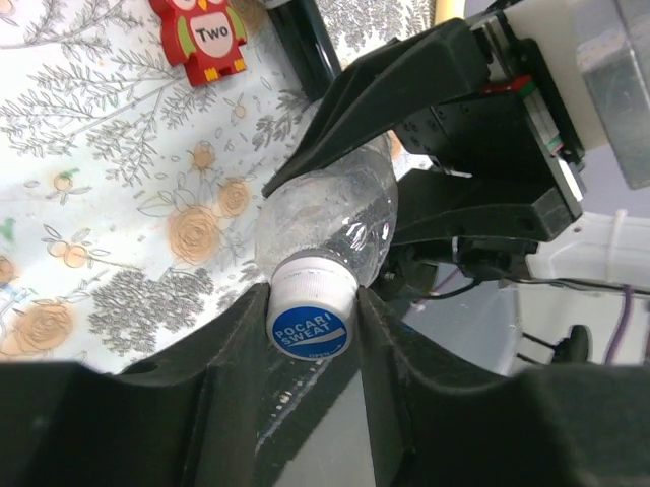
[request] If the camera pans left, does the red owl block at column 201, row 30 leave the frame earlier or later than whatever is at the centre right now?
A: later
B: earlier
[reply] A
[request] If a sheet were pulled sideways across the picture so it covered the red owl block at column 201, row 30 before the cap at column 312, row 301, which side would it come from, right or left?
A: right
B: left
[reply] B
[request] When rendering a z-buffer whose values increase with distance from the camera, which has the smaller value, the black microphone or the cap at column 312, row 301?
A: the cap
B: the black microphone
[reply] A
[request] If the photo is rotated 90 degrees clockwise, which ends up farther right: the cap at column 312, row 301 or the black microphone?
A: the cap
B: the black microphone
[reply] B
